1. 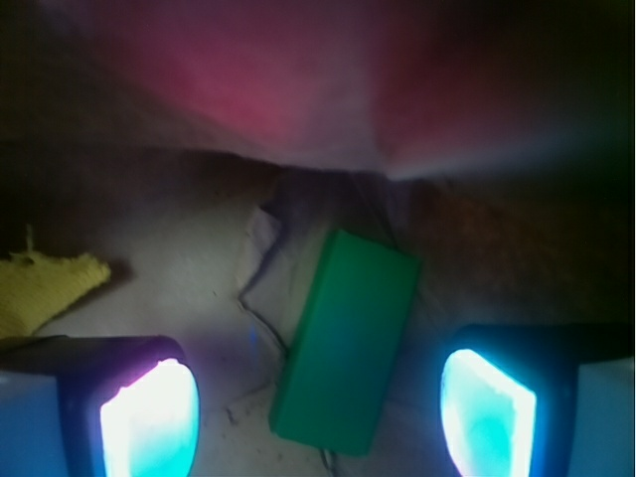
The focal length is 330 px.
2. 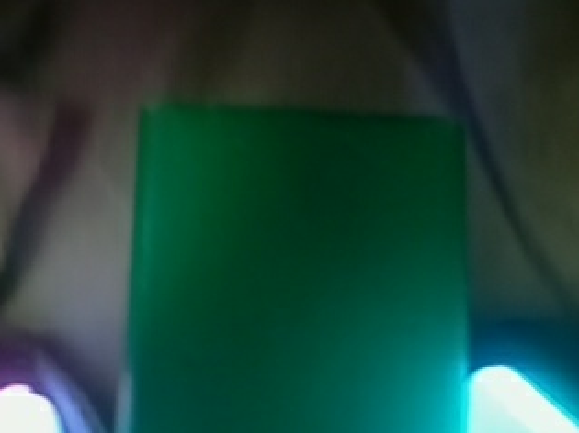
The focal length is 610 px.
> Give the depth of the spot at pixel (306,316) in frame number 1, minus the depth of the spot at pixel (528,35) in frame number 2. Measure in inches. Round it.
1 inch
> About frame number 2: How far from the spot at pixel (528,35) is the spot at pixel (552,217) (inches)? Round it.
about 1 inch
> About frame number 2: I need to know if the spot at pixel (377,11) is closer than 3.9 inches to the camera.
yes
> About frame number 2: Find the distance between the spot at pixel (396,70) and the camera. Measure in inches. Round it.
about 3 inches
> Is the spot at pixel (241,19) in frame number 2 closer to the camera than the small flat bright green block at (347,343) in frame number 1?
yes
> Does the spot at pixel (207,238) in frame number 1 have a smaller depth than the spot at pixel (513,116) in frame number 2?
no
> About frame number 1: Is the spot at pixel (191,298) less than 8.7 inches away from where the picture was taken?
yes
